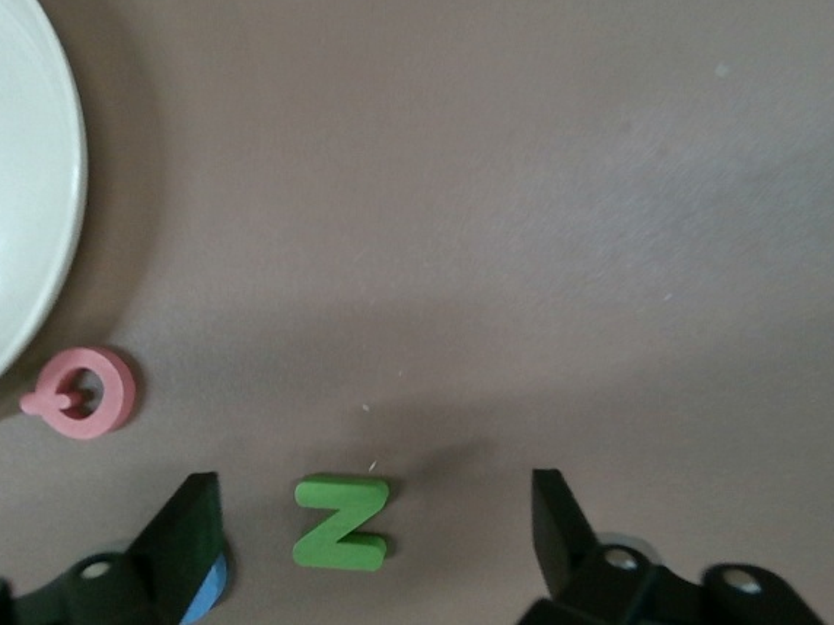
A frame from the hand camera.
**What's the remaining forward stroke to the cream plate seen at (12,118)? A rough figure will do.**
0.06 m

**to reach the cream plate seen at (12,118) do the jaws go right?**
No

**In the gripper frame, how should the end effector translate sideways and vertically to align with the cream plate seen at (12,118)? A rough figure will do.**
Left: 0.14 m / up: 0.11 m

